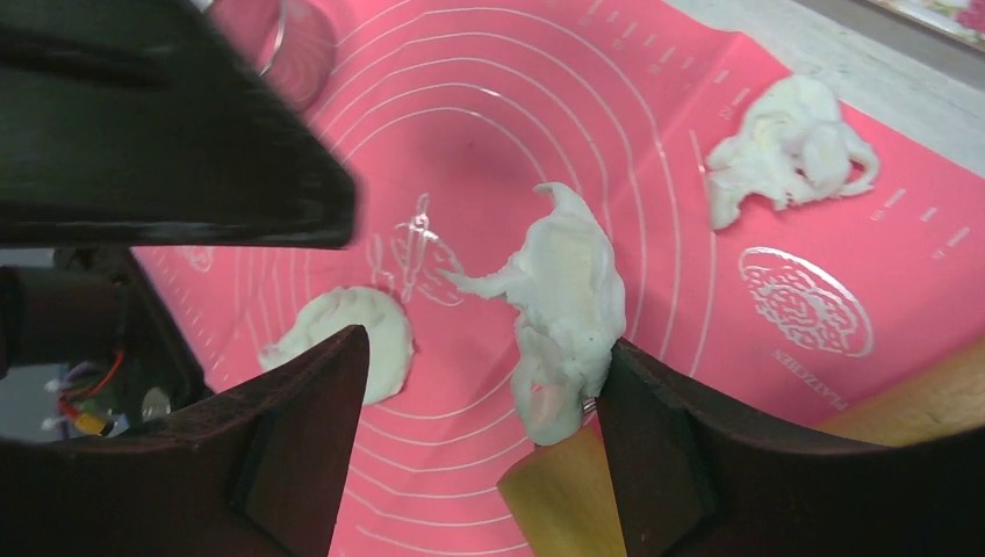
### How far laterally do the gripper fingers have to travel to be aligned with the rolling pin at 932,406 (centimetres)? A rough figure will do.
12 cm right

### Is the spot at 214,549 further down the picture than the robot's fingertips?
yes

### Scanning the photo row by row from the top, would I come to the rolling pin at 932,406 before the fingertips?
no

